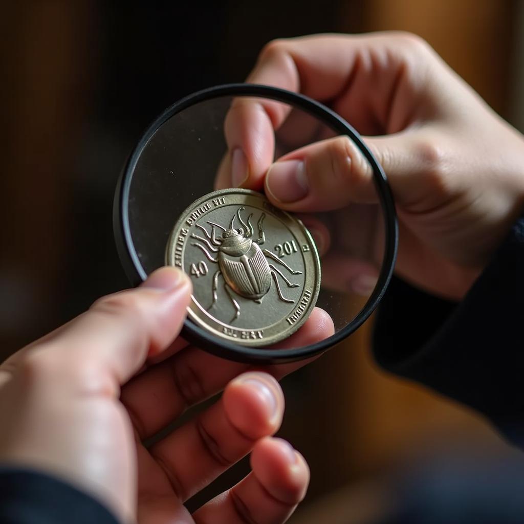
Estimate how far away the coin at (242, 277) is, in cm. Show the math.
Endpoints: (244, 189), (245, 346)
Real span ≈ 4.1 cm
Span in pixels = sqrt((245 - 244)^2 + (346 - 189)^2) = 157 px
Focal length ≈ 1060 px
Distance from the camera = focal length * real span / span in pixels = 1060 * 4.1 / 157 = 27.7 cm
